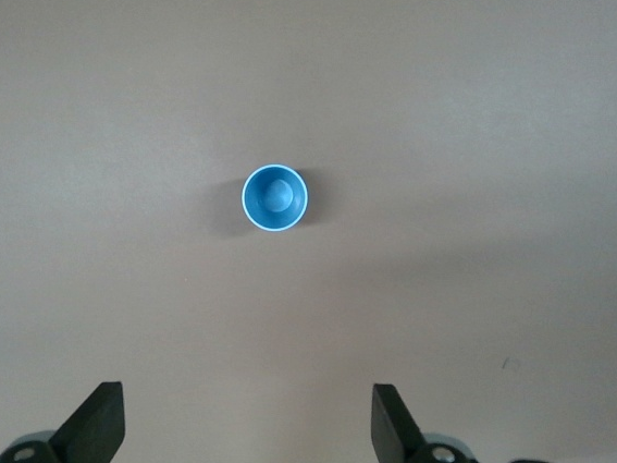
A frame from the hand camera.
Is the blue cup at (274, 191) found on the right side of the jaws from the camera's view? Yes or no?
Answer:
Yes.
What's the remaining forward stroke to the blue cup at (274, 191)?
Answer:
42.0 centimeters.
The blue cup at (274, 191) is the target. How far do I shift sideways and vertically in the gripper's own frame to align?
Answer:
Right: 1.0 centimeters, up: 10.5 centimeters.
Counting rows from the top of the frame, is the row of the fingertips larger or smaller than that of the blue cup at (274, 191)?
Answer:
Larger.
